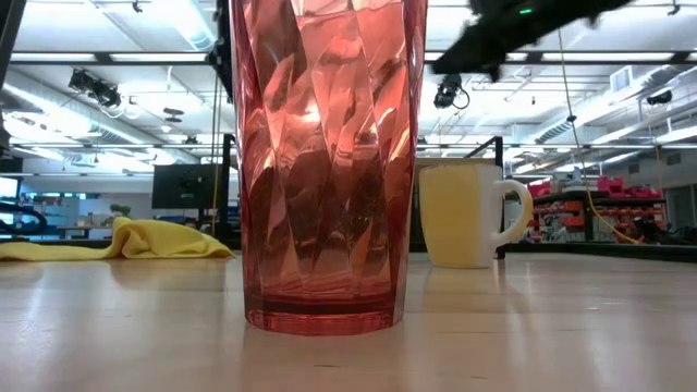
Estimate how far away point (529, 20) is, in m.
0.46
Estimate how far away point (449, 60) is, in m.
0.51
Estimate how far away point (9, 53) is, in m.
0.42
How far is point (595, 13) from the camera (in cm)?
43.5
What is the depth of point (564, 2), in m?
0.44
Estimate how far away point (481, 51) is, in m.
0.48
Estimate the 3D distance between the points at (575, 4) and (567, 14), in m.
0.01
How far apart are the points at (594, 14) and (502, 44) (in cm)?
10.7
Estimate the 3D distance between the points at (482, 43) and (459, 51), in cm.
3.9
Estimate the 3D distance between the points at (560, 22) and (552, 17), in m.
0.01
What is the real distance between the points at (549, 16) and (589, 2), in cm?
4.5
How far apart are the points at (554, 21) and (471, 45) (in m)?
0.10
